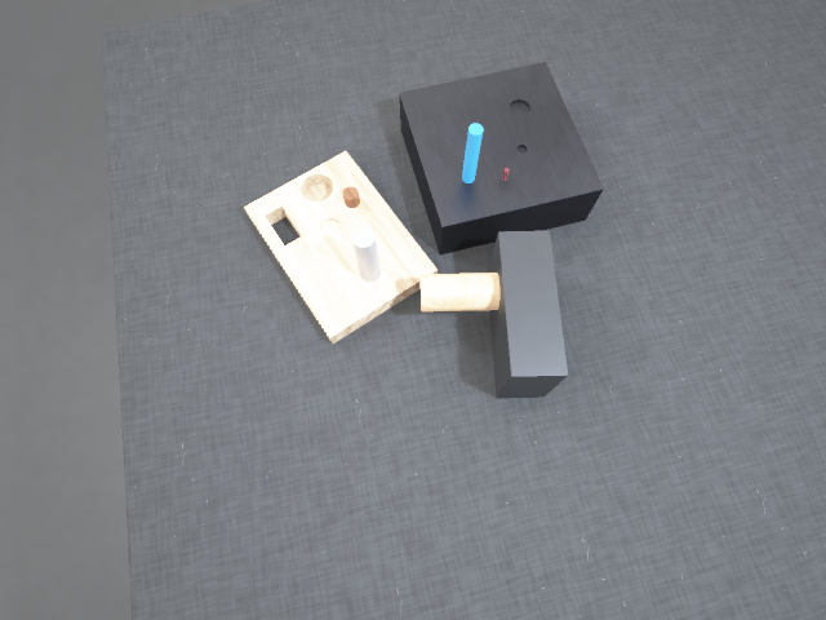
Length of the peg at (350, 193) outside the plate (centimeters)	1.5 cm
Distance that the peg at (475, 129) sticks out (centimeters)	6.5 cm
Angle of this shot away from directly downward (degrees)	21 degrees
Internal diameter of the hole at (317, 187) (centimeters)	3.2 cm
